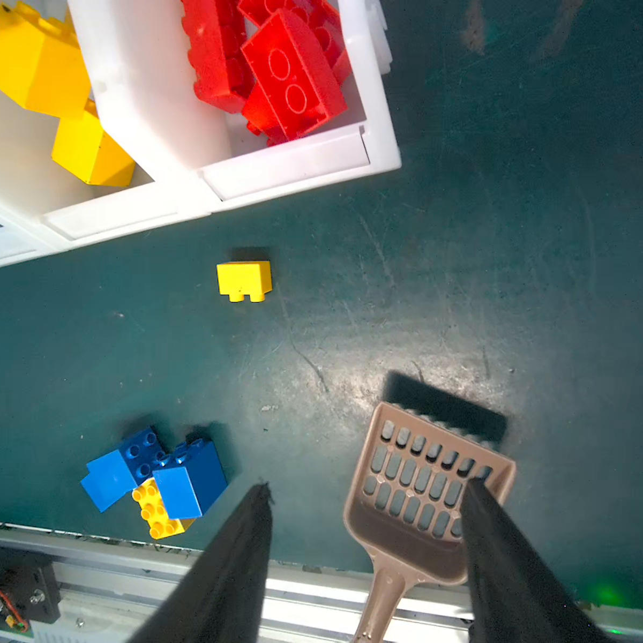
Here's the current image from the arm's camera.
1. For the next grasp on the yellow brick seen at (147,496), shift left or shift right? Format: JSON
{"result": "left"}
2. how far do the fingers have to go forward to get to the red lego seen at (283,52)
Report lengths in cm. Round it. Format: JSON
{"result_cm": 15}
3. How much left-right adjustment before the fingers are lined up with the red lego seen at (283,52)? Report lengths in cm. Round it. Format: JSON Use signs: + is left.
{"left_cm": 3}
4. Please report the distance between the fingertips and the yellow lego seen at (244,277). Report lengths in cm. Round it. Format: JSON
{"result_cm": 17}
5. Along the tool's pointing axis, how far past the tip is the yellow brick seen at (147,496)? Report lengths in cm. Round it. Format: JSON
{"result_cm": 13}
